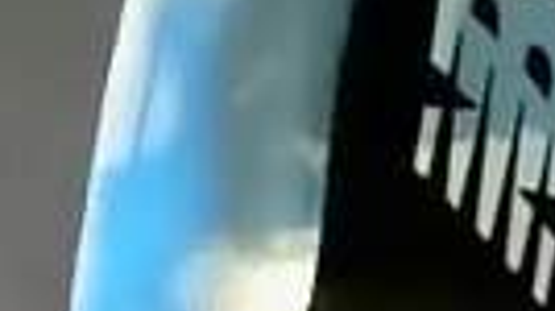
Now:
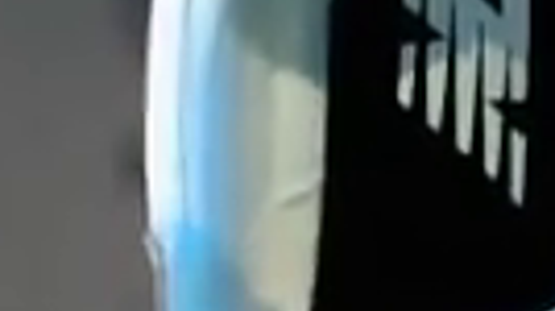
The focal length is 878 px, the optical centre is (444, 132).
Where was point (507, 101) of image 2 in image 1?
[542, 195]
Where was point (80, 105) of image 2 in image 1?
[67, 92]
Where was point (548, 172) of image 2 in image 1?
out of view
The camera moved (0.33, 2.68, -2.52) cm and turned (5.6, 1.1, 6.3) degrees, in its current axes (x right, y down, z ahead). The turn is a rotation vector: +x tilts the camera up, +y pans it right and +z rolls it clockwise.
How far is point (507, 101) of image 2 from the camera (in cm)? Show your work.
Same point in image 1: (542, 195)
Lens distortion: small
Without the rotation = (542, 195) rotated by (-5.6, -1.1, -6.3) degrees = (537, 271)
Disparity in y = 271 - 101 = 170 px
Pixels from centre = 271 - 132 = 139 px
Depth = (focal length × move down - pixels from centre × move ahead) / disparity = (878 × 2.68 - 139 × (-2.52)) / 170 = (2353.04 - (-350.28)) / 170 = 2703.32 / 170 = 15.9 cm
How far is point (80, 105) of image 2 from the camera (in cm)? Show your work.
Same point in image 1: (67, 92)
Lens distortion: too large to triangulate
Estimated depth ≈ 21.8 cm
